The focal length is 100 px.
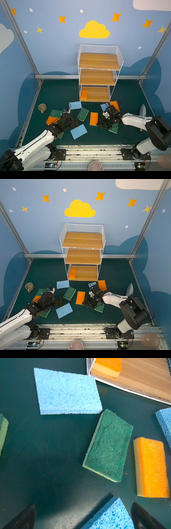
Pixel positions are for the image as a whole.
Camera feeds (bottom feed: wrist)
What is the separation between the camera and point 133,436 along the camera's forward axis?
0.740ft

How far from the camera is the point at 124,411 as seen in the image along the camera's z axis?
9.21 inches

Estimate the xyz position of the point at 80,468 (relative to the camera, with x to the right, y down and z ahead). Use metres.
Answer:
(-0.009, 0.041, 0.164)

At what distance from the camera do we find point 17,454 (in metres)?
0.138

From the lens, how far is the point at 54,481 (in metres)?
0.146

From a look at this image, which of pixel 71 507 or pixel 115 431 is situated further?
pixel 115 431

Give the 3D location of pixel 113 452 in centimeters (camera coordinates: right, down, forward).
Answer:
(4.9, 1.6, 17.1)

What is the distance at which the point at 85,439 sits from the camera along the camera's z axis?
0.181 meters

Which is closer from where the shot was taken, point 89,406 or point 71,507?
point 71,507

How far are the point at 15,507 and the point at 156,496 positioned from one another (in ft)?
0.790

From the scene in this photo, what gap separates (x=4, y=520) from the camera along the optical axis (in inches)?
4.53

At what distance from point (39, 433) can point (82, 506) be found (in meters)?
0.130

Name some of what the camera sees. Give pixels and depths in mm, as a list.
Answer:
- blue sponge (110, 514): 147 mm

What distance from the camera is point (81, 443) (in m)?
0.176

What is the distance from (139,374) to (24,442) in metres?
0.326

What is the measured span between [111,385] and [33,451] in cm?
21.9

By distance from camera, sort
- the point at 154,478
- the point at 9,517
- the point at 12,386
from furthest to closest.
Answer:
the point at 154,478 > the point at 12,386 > the point at 9,517

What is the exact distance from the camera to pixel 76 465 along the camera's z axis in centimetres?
16.3
